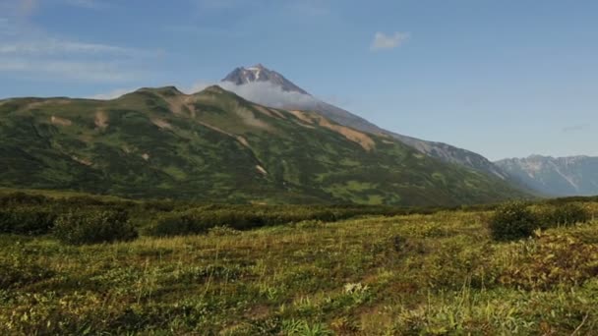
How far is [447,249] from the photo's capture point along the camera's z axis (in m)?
23.1

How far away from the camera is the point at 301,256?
2386 cm

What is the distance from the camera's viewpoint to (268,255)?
24344 mm

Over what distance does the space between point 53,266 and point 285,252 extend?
11.7 metres

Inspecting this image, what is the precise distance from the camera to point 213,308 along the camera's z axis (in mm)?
13227

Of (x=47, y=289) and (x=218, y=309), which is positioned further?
(x=47, y=289)

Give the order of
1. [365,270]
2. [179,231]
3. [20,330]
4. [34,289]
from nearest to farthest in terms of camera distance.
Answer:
[20,330]
[34,289]
[365,270]
[179,231]

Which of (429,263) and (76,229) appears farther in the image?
(76,229)

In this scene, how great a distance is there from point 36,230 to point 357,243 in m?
27.2

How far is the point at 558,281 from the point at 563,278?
0.57 ft

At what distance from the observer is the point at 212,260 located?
2216 centimetres

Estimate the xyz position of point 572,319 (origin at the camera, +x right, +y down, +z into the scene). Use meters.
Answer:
(4.93, 2.74, 8.15)

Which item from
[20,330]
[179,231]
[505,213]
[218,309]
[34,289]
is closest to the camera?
[20,330]

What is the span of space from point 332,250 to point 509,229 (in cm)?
1062

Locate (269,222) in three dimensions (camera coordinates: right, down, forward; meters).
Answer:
(-3.30, 6.00, 49.78)

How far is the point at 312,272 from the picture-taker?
61.7 feet

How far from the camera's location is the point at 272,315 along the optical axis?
12008 mm

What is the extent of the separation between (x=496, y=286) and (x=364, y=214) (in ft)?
185

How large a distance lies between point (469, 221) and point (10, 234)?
4040 centimetres

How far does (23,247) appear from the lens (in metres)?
27.3

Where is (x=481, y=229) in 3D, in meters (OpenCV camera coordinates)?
(13.97, 4.71, 34.66)

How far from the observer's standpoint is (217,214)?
46.8 metres

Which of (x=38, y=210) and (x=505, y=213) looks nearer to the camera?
(x=505, y=213)
